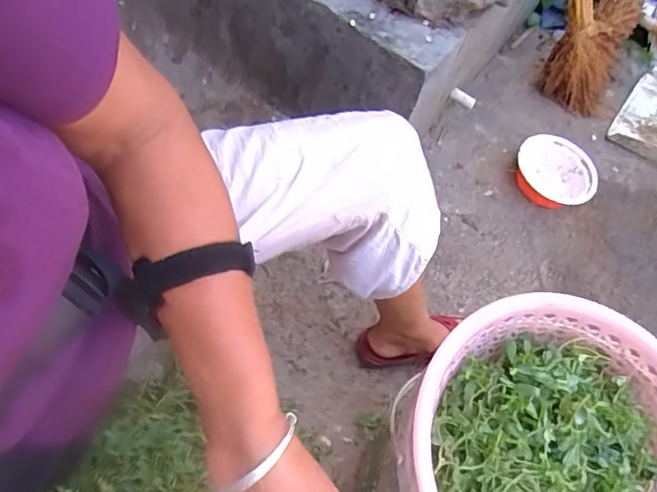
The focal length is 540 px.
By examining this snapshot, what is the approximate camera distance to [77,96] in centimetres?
28.6

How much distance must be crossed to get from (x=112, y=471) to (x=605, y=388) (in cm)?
60.7

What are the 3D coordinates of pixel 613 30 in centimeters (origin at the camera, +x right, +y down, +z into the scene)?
(63.0, -47.7, 120.3)

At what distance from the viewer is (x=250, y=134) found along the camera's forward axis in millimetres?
557

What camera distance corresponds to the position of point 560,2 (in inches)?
52.39

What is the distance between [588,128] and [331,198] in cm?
93.8

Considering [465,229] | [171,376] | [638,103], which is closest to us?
[171,376]

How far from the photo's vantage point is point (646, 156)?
1225mm

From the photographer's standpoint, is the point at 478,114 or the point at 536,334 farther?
the point at 478,114

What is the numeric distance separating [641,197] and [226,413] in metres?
1.131

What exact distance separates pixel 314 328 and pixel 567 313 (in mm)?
445

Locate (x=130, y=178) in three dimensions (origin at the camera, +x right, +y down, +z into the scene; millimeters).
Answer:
(-130, -44, 358)

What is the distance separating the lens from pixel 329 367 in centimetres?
90.9

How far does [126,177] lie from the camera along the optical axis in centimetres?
36.1

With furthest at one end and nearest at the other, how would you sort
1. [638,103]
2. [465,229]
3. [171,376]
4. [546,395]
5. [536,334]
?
[638,103]
[465,229]
[171,376]
[536,334]
[546,395]

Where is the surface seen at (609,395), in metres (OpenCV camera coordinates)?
(0.305, 0.163, 0.591)

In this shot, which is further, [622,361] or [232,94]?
[232,94]

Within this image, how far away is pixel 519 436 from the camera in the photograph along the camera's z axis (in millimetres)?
533

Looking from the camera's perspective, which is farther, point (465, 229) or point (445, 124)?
point (445, 124)

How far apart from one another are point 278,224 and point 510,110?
2.912ft

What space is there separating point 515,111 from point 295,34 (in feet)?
1.908

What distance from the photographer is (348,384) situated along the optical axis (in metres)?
0.904

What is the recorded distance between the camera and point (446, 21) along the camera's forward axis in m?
0.867
